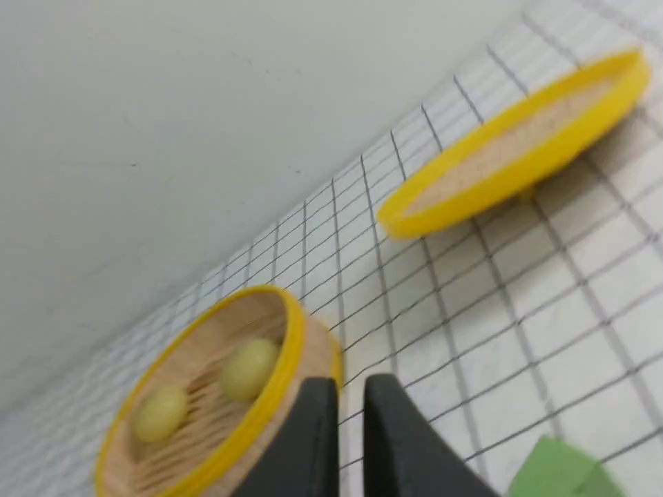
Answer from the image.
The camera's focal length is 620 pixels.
1. Tell me if one of the buns would slide into a 0.04 metres opening without touching the sides. (Y/N)
N.
